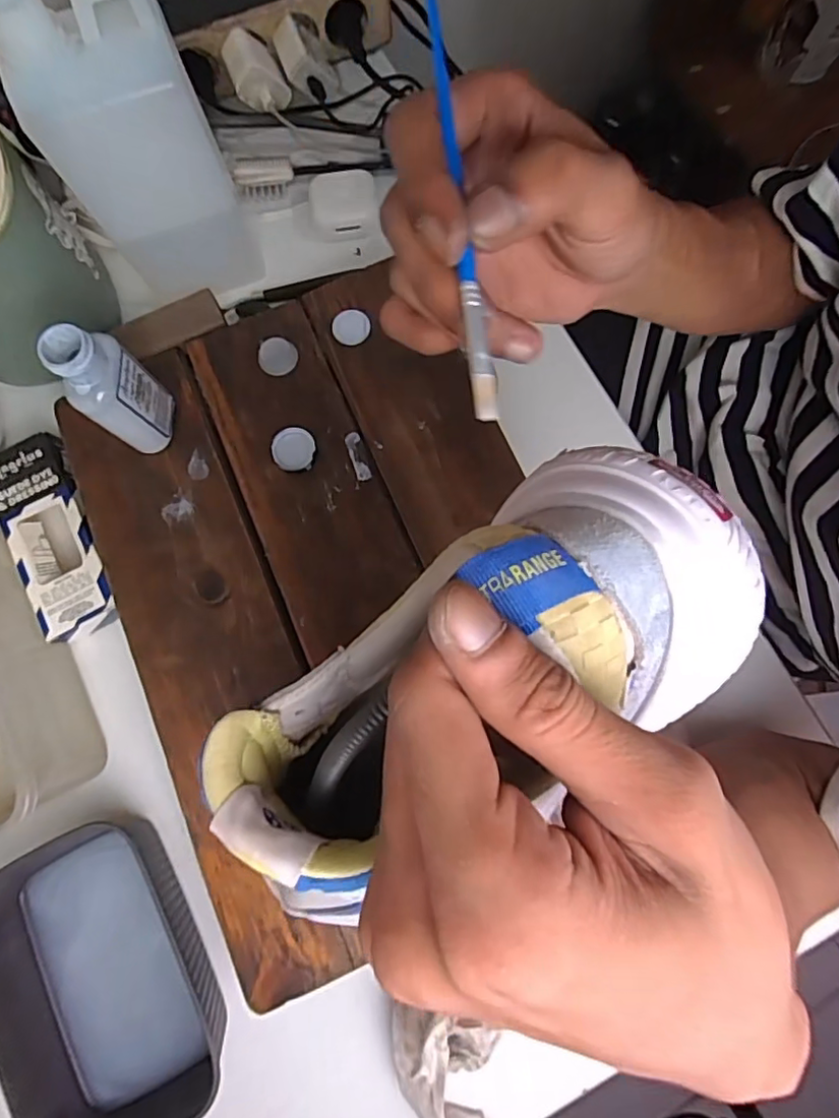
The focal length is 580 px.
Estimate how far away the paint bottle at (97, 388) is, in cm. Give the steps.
Endpoints: (49, 327), (167, 448)
Real span: about 10.3 cm
Span in pixels = sqrt((167 - 49)^2 + (448 - 327)^2) = 169 px
Depth = focal length * real span / span in pixels = 580 * 10.3 / 169 = 35.3 cm
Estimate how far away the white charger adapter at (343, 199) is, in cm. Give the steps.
Endpoints: (307, 201), (379, 201)
Real span: about 5.8 cm
Span in pixels = 379 - 307 = 72 px
Depth = focal length * real span / span in pixels = 580 * 5.8 / 72 = 46.7 cm
